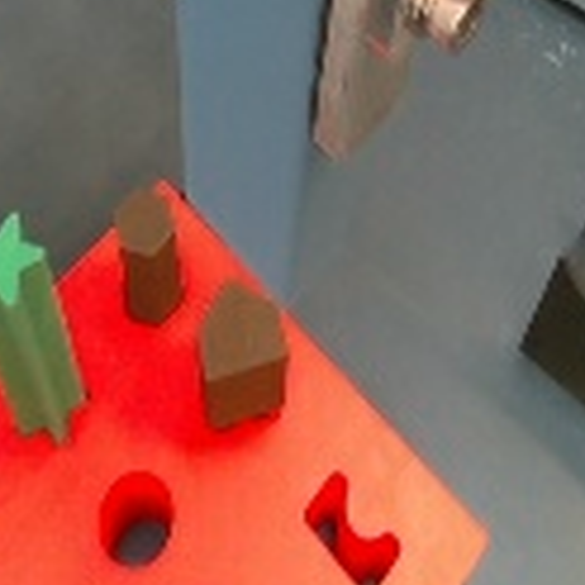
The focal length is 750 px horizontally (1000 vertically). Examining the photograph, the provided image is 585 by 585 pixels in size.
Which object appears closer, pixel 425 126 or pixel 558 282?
pixel 558 282

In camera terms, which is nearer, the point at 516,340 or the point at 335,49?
the point at 335,49

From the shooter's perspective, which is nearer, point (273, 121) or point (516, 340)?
point (273, 121)

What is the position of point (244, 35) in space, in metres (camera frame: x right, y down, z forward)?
(-0.010, -0.039, 0.147)

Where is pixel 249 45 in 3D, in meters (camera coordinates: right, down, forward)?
(-0.009, -0.038, 0.148)

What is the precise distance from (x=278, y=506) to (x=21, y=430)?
12.9 centimetres

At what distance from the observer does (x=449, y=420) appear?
1.463 ft

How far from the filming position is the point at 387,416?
17.51 inches

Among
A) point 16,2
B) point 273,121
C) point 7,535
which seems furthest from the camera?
point 16,2

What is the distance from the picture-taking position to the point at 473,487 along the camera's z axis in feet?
1.415

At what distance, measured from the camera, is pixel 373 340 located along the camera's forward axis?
465 mm

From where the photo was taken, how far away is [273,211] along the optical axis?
174mm

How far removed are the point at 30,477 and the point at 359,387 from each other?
0.190m

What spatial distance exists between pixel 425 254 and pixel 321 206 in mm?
325

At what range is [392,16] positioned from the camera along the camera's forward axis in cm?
12.4

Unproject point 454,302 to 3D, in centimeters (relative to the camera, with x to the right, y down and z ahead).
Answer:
(9.9, 0.3, 47.8)

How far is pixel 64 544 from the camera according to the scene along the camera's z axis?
13.88 inches

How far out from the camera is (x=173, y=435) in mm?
378

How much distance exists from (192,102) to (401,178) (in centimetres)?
35.9

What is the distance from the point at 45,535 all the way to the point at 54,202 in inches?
6.06

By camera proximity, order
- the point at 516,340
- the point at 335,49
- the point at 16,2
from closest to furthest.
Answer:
the point at 335,49 < the point at 16,2 < the point at 516,340

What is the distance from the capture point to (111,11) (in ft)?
1.478

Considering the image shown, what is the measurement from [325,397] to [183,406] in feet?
0.239
